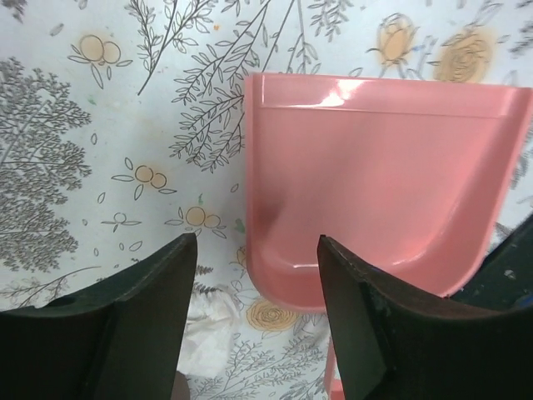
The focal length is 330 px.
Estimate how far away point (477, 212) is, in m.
0.192
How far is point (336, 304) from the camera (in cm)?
11.6
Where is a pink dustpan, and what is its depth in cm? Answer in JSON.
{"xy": [395, 168], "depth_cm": 18.3}
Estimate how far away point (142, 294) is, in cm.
8.6
